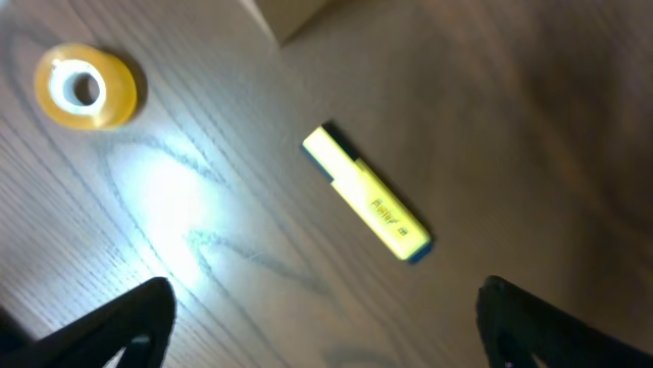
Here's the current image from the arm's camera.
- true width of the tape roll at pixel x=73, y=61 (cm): 6
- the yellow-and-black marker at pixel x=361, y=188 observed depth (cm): 22
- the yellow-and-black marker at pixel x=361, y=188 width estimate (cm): 3
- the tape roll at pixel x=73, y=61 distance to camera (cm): 21
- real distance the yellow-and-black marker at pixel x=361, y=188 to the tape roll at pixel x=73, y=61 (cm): 20
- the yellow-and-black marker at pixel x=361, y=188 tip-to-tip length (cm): 11
